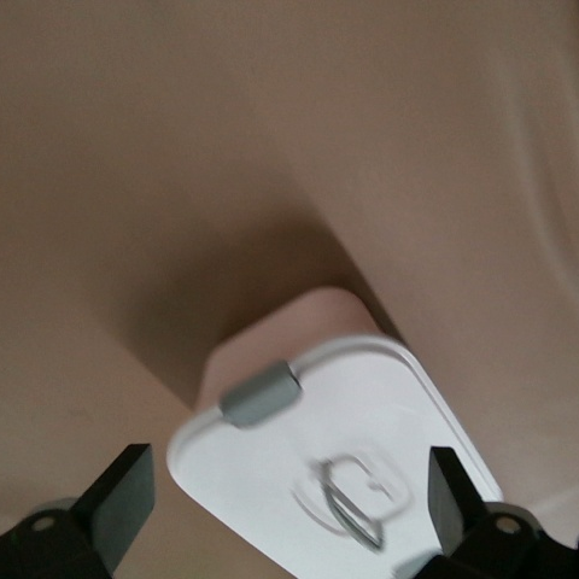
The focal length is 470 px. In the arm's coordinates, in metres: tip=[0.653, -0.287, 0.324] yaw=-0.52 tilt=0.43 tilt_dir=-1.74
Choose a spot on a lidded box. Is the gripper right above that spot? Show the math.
Lidded box: pixel (376, 398)
Where the gripper would land: (252, 200)
Gap right in the image ≈ 0.085 m
Gap up in the image ≈ -0.131 m
Image right, in the arm's axes = (cos(yaw), sin(yaw)) = (cos(-0.52), sin(-0.52)) = (0.868, -0.497)
Image up, in the arm's axes = (-sin(yaw), cos(yaw)) = (0.497, 0.868)
Move = gap right × image right + gap up × image up = 0.085 × (0.868, -0.497) + (-0.131) × (0.497, 0.868) = (0.009, -0.156) m
New position = tip + move = (0.653, -0.287) + (0.009, -0.156) = (0.662, -0.443) m
Distance to move = √(0.009² + (-0.156)²) = 0.156 m
Lined up (within 0.02 m)? 0.156 ≥ 0.02, so no
